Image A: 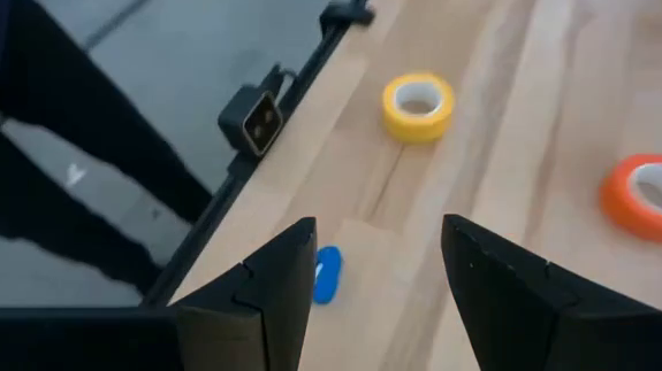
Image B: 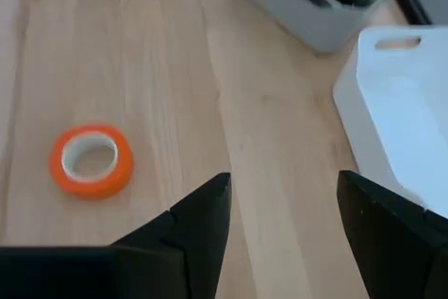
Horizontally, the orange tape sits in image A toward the right.
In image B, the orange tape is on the left.
